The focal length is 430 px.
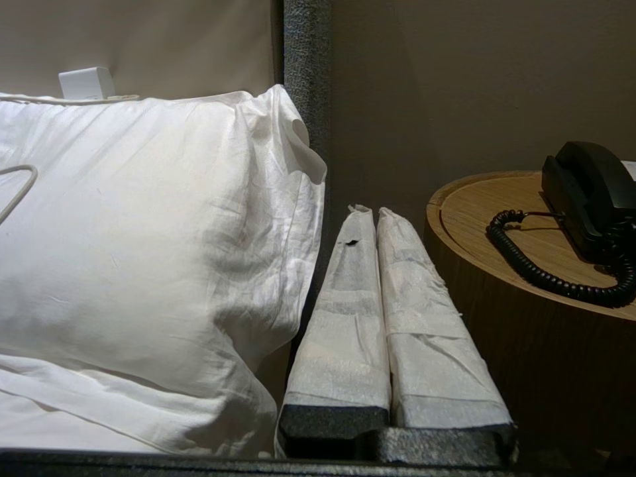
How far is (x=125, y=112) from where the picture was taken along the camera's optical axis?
508 mm

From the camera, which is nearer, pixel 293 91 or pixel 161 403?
pixel 161 403

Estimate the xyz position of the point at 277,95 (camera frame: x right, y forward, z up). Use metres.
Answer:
(-0.048, 0.526, 0.173)

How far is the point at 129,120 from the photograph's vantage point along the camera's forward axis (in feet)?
1.612

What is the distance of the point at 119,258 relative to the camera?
0.324 metres

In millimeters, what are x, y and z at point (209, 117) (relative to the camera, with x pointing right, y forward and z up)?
(-123, 497, 137)

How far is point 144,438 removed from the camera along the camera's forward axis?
26.9cm

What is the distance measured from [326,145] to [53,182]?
0.363m

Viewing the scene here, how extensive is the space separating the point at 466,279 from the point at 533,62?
1.527 feet

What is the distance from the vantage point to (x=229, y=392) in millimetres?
302

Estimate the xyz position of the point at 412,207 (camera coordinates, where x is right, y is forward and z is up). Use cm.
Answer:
(18.2, 82.1, 5.8)

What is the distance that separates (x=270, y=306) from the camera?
0.377 m

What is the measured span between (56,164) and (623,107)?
825 millimetres

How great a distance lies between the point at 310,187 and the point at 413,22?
373 mm

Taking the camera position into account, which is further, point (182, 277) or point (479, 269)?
point (479, 269)

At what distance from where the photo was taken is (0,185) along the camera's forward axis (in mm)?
406

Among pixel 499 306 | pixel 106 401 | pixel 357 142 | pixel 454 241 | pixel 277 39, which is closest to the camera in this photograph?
pixel 106 401

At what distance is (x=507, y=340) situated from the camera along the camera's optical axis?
0.395m

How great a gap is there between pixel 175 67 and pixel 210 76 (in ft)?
0.155

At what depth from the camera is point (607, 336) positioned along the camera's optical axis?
33.9 centimetres

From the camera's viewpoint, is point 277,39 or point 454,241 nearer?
point 454,241

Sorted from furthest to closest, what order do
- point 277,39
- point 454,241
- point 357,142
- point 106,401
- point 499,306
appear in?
point 357,142
point 277,39
point 454,241
point 499,306
point 106,401

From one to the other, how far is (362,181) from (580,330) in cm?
51.3
